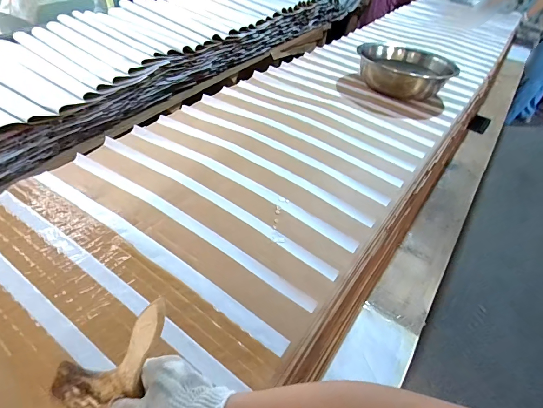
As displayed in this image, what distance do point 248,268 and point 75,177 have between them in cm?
49.9

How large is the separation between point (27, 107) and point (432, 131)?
4.838 feet

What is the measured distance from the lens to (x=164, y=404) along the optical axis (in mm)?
328

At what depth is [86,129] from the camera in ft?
4.700

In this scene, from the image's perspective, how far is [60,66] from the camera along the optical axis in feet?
4.799

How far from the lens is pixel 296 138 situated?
0.934 m

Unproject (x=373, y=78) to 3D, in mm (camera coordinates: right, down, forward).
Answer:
(378, -465, 1187)

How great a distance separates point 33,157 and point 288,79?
107.1cm

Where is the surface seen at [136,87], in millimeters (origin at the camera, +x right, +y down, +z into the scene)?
(-657, -564, 1550)

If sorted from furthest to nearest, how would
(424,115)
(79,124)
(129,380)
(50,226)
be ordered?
(79,124) > (424,115) > (50,226) > (129,380)

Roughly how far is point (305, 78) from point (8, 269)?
1.120 metres

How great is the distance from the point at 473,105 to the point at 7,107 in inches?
70.86

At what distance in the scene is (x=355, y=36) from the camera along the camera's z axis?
5.278 feet

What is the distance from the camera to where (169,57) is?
164.5 cm

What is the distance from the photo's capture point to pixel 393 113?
116.2 centimetres

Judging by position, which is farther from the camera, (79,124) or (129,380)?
(79,124)

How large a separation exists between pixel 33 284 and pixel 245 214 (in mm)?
389

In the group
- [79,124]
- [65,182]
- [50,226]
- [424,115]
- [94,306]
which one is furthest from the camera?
[79,124]

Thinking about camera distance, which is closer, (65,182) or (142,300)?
(142,300)

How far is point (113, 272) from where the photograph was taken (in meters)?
0.559

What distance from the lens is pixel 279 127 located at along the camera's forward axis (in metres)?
0.989

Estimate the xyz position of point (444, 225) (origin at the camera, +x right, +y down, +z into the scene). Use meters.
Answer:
(0.554, 0.069, 1.020)
